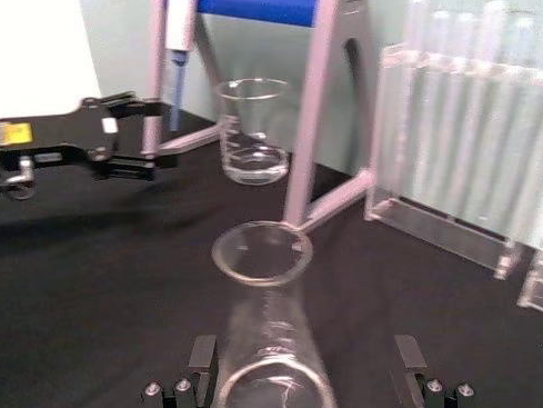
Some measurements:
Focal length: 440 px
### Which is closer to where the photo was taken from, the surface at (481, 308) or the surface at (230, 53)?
The surface at (481, 308) is nearer the lens.

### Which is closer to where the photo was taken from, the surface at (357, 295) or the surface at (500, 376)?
The surface at (500, 376) is nearer the lens.

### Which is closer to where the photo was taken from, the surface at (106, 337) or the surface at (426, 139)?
The surface at (106, 337) is nearer the lens.

